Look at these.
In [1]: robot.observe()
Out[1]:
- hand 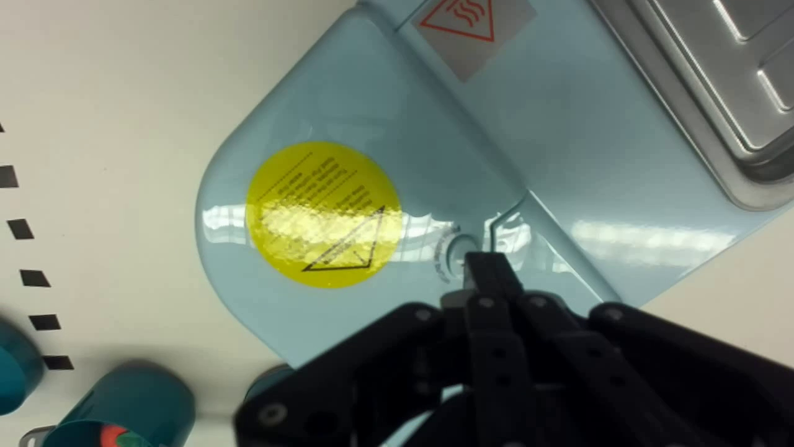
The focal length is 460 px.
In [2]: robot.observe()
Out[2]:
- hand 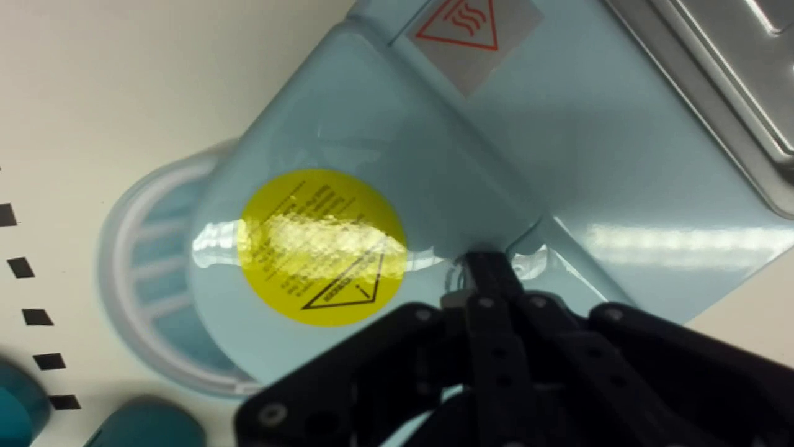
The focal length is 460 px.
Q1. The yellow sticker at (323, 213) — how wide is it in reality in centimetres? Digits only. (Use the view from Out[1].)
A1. 6.6

